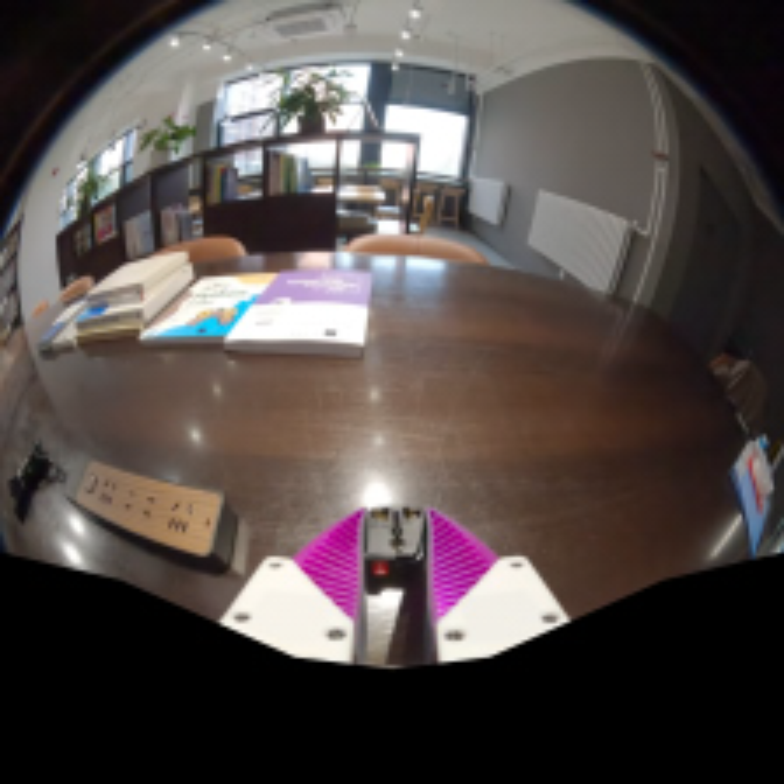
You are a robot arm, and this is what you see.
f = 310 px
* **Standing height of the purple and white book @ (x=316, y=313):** 2.0 centimeters
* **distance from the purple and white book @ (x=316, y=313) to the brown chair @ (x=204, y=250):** 65.3 centimeters
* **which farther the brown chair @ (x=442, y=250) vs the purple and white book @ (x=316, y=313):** The brown chair
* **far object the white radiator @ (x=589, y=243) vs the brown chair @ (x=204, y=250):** The white radiator
